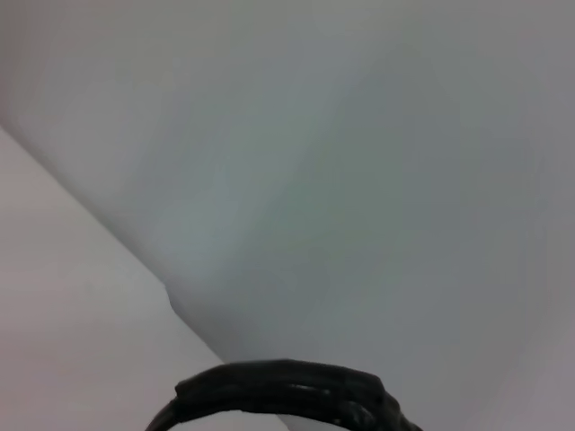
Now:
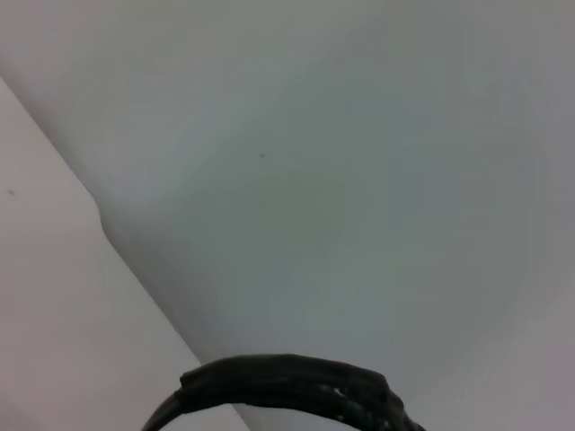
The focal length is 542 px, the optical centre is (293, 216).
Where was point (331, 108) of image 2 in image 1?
[351, 151]
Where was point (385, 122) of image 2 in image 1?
[403, 151]
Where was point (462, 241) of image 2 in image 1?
[501, 245]
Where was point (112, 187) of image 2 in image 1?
[179, 266]
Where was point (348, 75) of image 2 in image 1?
[360, 119]
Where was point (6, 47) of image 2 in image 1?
[77, 167]
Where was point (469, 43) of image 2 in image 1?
[462, 63]
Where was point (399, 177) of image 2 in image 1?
[427, 198]
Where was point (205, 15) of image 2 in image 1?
[230, 100]
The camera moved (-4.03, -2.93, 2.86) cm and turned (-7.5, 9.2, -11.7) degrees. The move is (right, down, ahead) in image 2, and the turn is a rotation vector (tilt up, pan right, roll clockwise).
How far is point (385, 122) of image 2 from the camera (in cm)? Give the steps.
In image 1: (403, 151)
Lens distortion: small
Without the rotation = (403, 151) rotated by (7.5, -9.2, 11.7) degrees = (334, 95)
Disparity in x = 334 - 385 = -51 px
Pixels from centre = 334 - 293 = 41 px
Depth = (focal length * move right - pixels from centre * move ahead) / disparity = (542 * (-4.03) - 41 * 2.86) / (-51) = (-2184.26 - 117.26) / (-51) = -2301.52 / (-51) = 45.1 cm
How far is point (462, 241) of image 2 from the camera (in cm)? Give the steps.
In image 1: (501, 245)
Lens distortion: small
Without the rotation = (501, 245) rotated by (7.5, -9.2, 11.7) degrees = (404, 206)
Disparity in x = 404 - 462 = -58 px
Pixels from centre = 404 - 293 = 111 px
Depth = (focal length * move right - pixels from centre * move ahead) / disparity = (542 * (-4.03) - 111 * 2.86) / (-58) = (-2184.26 - 317.46) / (-58) = -2501.72 / (-58) = 43.1 cm
